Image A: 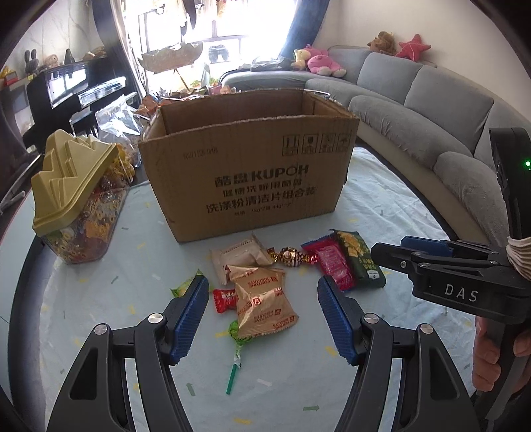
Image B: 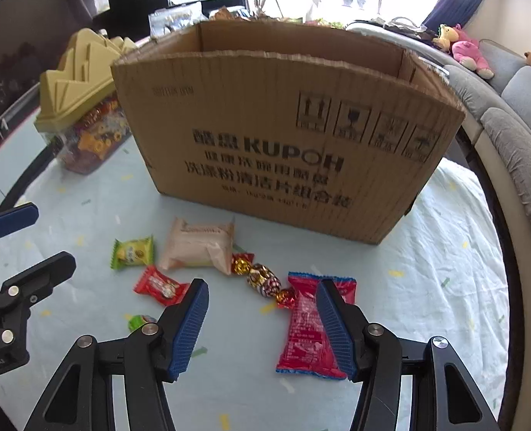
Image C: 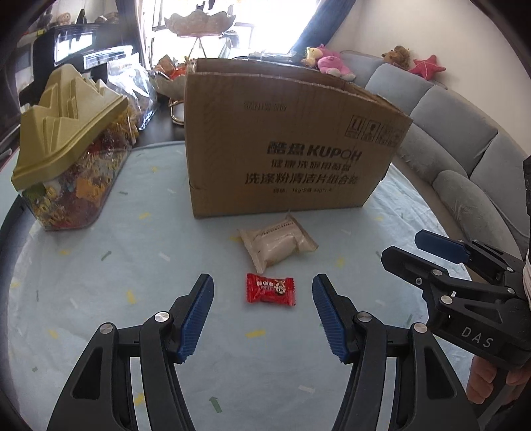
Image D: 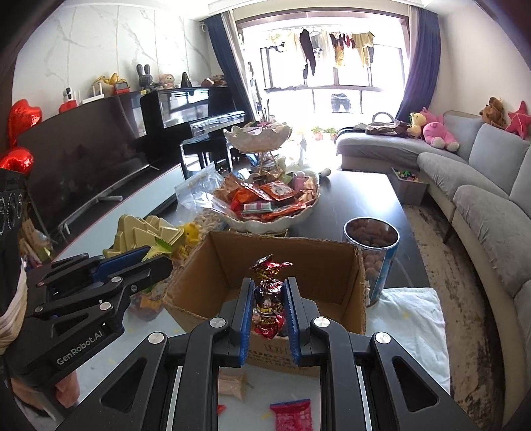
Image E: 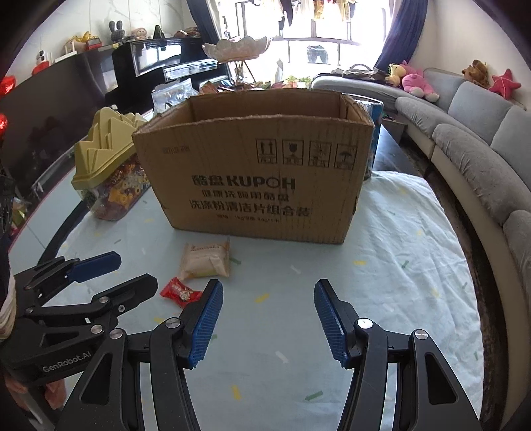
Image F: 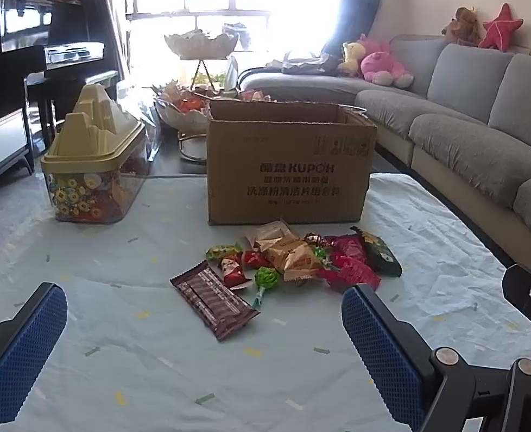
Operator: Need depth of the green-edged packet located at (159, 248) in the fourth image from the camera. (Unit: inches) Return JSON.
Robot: {"value_in": 6.1}
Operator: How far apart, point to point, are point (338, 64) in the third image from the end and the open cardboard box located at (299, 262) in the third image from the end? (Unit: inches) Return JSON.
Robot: {"value_in": 130.8}
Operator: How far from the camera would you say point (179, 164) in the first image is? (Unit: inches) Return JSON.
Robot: {"value_in": 6.8}
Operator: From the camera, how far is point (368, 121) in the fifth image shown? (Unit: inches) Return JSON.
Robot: {"value_in": 5.3}
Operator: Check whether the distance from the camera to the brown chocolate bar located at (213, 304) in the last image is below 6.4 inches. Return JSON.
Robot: {"value": false}
